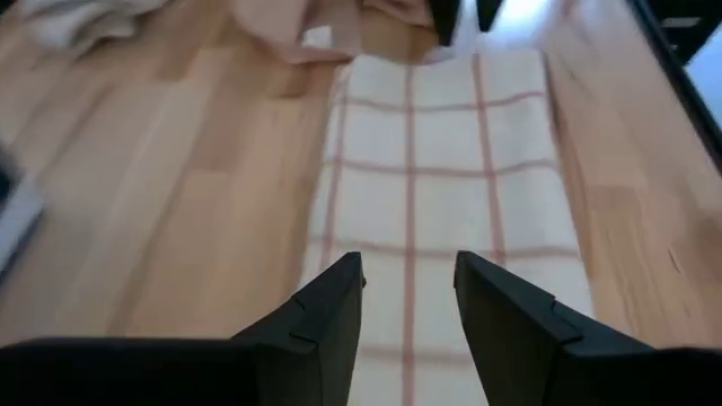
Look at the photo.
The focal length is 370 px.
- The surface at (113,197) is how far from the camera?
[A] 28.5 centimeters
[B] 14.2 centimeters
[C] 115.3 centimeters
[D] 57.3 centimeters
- A
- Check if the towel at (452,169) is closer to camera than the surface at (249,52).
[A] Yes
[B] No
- A
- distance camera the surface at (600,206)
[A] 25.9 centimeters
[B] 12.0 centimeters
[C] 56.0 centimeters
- A
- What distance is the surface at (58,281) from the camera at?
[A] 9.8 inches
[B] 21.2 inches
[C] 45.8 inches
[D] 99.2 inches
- A
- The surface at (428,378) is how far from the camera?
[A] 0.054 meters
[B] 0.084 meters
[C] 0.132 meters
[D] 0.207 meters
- D
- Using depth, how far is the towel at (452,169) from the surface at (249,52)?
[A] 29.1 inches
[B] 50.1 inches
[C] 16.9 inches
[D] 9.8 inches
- D
